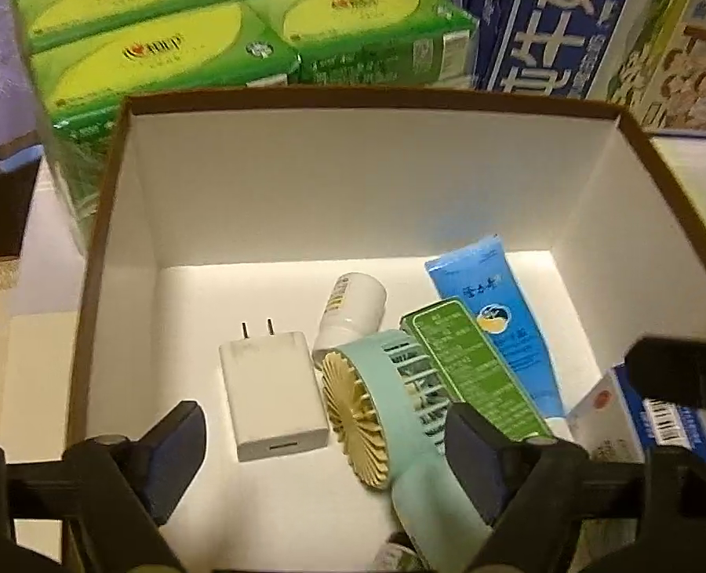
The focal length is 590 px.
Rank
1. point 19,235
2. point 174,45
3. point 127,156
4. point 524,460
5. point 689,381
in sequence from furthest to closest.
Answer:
point 19,235 → point 174,45 → point 127,156 → point 689,381 → point 524,460

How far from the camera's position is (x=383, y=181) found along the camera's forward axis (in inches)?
11.27

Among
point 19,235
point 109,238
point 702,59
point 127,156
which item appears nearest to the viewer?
point 109,238

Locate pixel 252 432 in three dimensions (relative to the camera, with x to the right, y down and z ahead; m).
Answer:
(-0.042, 0.062, 0.240)

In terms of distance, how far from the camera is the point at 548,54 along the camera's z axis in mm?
369

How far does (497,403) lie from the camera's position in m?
0.228

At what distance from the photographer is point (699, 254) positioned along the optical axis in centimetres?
22.5

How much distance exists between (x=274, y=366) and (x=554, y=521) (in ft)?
0.642

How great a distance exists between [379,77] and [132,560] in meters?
0.307

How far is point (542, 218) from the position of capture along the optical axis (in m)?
0.327

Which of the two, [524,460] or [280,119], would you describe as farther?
[280,119]

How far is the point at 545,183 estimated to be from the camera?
30.3 cm

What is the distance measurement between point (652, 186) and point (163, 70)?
0.811ft

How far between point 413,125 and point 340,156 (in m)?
0.037

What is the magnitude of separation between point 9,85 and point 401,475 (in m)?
1.445

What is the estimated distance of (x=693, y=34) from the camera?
368mm

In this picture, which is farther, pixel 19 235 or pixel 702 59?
pixel 19 235

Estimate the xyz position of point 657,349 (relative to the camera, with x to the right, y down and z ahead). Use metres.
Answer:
(0.094, 0.020, 0.162)

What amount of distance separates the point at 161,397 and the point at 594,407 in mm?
203

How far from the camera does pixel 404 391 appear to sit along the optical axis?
22.1 cm

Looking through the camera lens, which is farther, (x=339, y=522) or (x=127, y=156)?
(x=339, y=522)

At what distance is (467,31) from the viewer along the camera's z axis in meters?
0.338

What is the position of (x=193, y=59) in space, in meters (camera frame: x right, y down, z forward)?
(-0.081, -0.117, 0.277)
